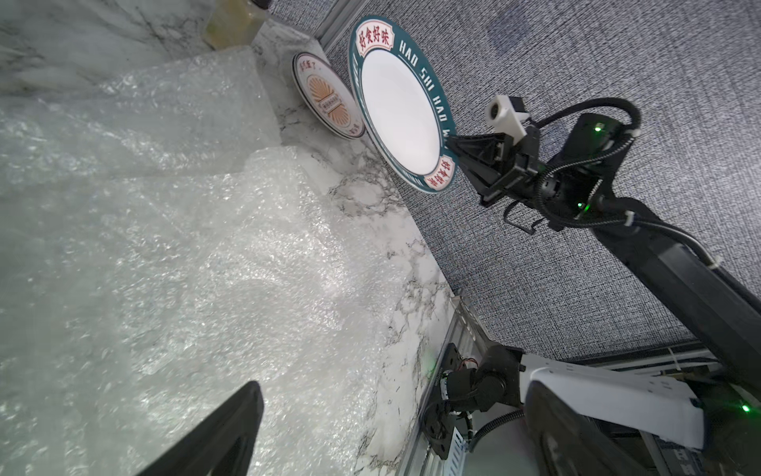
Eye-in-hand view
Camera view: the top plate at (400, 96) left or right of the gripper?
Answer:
right
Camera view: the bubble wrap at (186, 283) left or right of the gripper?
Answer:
left
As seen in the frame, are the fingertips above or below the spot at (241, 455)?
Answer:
above
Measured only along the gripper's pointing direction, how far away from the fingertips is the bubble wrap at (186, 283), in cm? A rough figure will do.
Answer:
14cm
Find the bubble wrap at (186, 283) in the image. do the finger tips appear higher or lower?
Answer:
lower
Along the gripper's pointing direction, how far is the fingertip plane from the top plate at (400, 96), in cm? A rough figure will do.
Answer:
28cm
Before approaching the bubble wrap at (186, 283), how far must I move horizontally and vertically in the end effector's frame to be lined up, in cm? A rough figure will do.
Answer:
left: 18cm, down: 6cm
